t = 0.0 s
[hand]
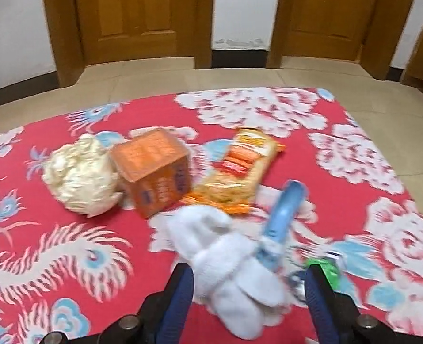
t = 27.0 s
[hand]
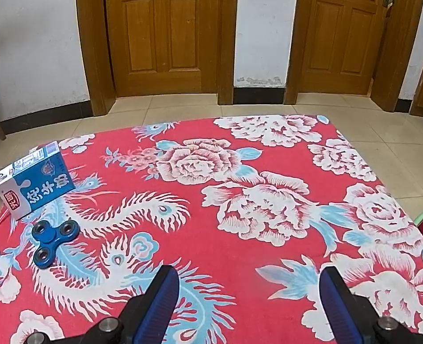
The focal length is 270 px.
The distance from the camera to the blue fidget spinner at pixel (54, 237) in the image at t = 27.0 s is 27.2 centimeters.
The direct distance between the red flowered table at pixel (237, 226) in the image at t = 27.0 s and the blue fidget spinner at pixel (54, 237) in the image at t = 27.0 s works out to 21.4 centimeters.
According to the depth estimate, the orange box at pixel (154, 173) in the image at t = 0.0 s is 18.7 centimeters from the camera.
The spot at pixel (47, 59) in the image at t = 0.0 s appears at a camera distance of 137.2 centimeters.
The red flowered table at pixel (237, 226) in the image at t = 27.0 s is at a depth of 28.8 centimeters.
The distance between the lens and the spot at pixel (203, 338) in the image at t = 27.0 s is 19.4 centimeters.
